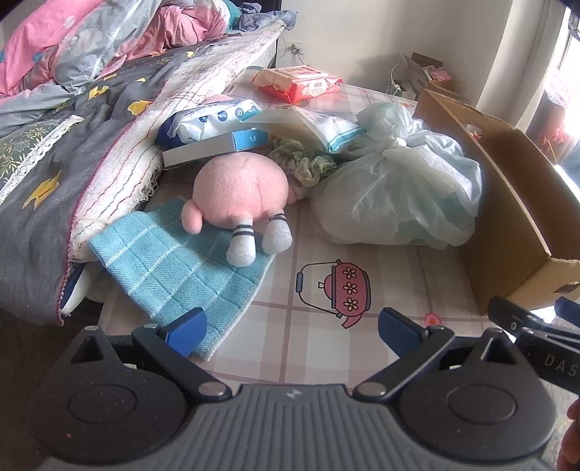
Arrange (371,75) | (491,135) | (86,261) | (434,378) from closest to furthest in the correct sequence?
(434,378)
(86,261)
(491,135)
(371,75)

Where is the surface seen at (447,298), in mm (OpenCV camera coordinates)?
(173, 54, 266)

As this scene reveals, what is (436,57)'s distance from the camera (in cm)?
149.1

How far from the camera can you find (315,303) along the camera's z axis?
250mm

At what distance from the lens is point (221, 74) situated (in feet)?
1.590

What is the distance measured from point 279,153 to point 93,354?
0.866 ft

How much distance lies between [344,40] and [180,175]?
1.939 m

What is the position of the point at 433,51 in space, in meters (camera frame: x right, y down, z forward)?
(1.082, -1.528, 1.458)

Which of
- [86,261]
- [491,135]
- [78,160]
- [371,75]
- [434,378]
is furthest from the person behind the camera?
[371,75]

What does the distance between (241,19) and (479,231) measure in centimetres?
150.8

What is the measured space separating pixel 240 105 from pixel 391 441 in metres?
0.335

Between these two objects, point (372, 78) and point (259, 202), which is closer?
point (259, 202)

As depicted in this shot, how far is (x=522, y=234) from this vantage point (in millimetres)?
198

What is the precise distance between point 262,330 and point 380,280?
0.131 metres

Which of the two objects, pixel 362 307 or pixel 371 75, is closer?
pixel 362 307

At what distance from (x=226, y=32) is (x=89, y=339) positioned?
4.699ft

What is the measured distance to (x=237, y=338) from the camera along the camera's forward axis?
0.220 metres

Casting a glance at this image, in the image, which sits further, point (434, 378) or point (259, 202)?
point (259, 202)

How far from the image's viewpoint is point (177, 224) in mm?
261

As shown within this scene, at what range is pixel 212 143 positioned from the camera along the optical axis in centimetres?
25.4

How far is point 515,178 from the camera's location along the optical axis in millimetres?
425

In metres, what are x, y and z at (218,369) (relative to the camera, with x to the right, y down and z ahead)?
(-0.061, 0.098, 0.202)

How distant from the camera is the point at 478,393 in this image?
0.165 ft
